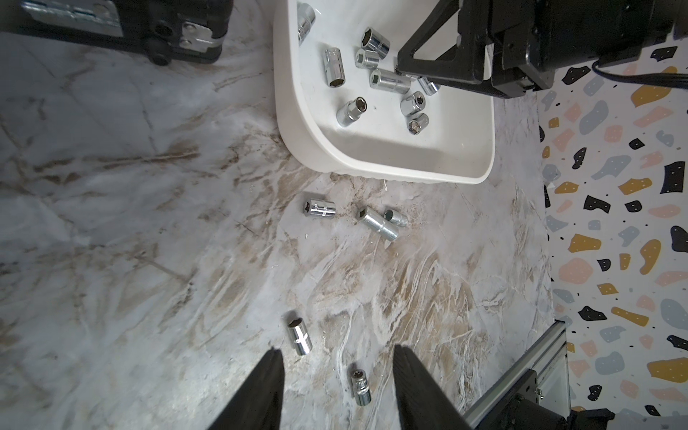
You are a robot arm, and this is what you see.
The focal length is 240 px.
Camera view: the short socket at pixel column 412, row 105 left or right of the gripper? right
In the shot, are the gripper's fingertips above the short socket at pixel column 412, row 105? no
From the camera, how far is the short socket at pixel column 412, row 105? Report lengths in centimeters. 26.6
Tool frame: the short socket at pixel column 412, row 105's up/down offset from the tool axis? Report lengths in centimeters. up by 7.7
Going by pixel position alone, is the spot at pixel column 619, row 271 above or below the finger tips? above
